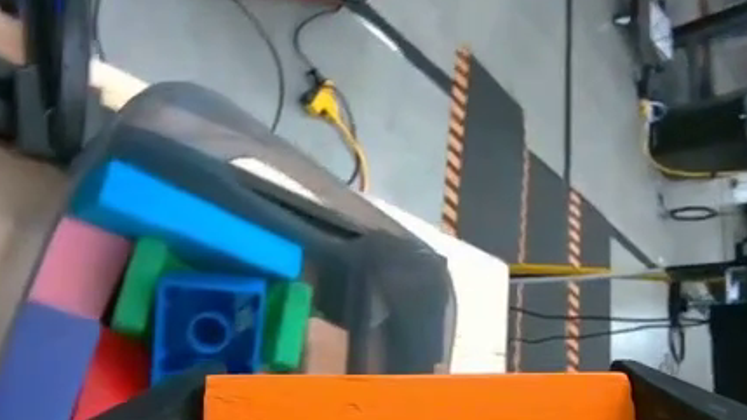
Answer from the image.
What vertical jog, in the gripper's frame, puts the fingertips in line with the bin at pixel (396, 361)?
Down: 7.5 centimetres
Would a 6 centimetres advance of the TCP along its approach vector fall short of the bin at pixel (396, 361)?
Yes
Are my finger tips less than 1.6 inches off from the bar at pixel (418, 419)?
Yes
